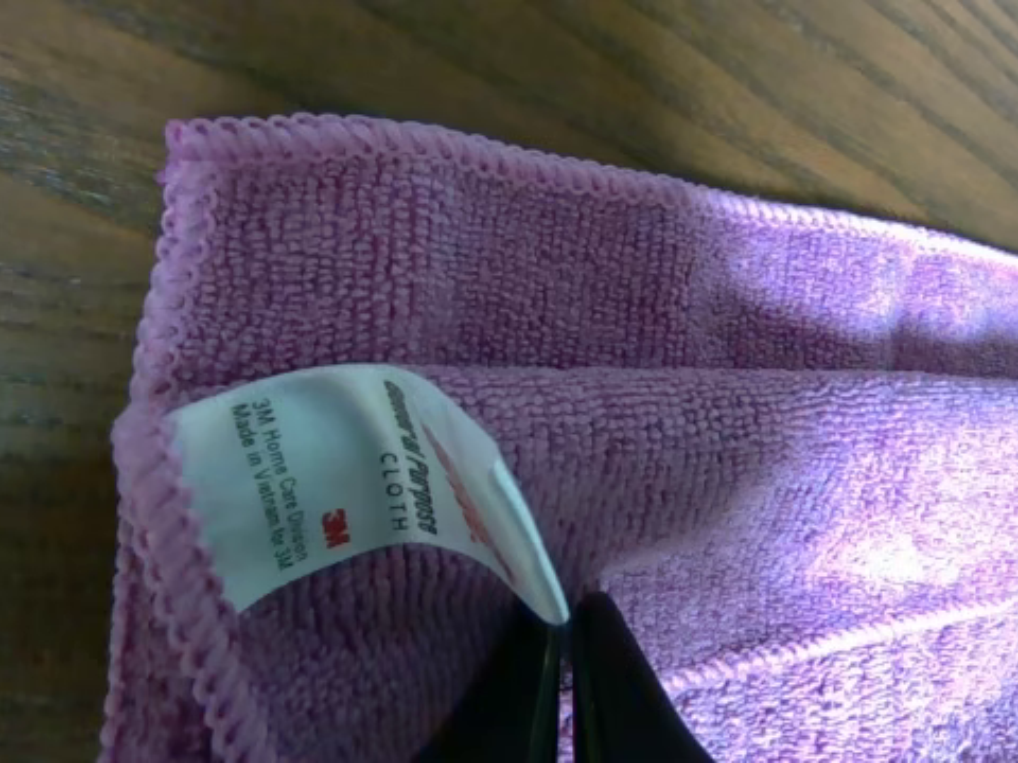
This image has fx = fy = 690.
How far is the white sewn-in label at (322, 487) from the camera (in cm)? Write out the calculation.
True span: about 3.6 cm
Endpoints: (184, 481), (521, 497)
Span in pixels = sqrt((521 - 184)^2 + (497 - 481)^2) = 337 px
Depth = focal length * true span / span in pixels = 690 * 3.6 / 337 = 7.4 cm
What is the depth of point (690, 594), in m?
0.10
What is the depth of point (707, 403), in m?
0.10
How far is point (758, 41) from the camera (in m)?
0.11
